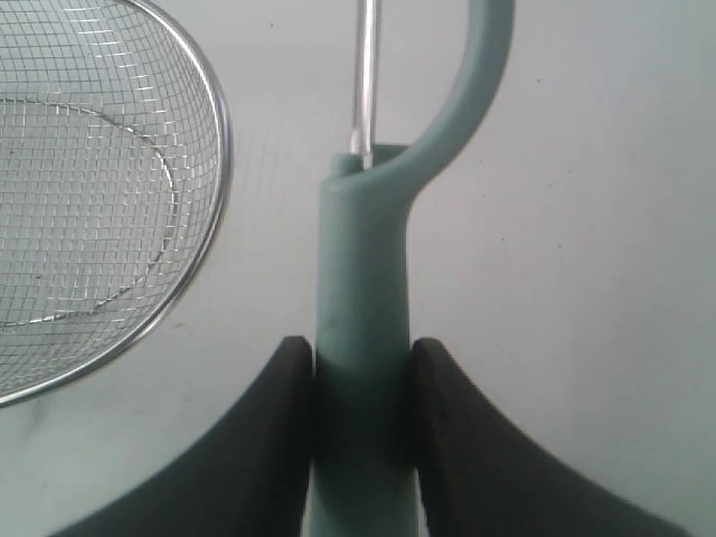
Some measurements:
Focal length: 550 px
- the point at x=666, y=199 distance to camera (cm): 28
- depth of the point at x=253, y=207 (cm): 29
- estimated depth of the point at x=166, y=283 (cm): 28
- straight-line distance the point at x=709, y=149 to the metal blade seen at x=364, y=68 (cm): 18
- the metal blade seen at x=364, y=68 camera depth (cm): 31
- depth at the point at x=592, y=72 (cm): 30
